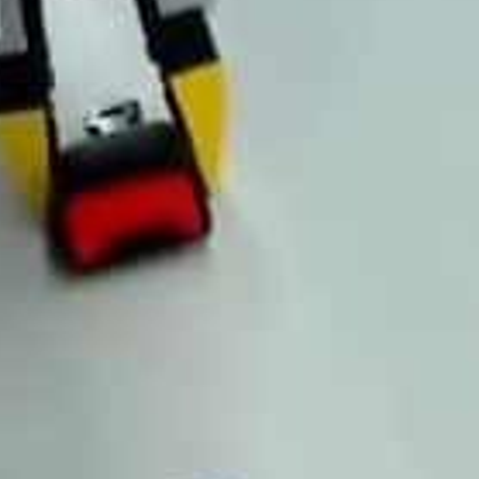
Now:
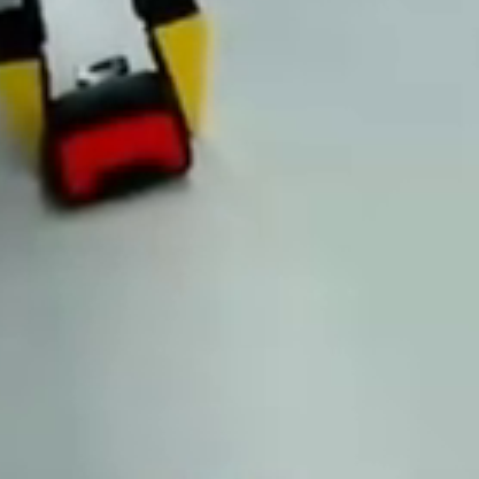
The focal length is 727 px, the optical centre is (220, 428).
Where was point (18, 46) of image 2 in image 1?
[23, 94]
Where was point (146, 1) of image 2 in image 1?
[161, 46]
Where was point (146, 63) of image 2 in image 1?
[160, 113]
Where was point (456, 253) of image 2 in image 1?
out of view
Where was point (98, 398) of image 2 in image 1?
out of view
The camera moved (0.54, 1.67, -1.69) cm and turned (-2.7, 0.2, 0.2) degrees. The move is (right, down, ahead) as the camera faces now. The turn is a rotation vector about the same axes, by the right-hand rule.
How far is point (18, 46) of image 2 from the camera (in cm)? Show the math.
Same point in image 1: (23, 94)
Lens distortion: too large to triangulate
Estimated depth ≈ 24.5 cm
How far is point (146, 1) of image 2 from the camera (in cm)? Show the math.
Same point in image 1: (161, 46)
Lens distortion: too large to triangulate
Estimated depth ≈ 24.5 cm
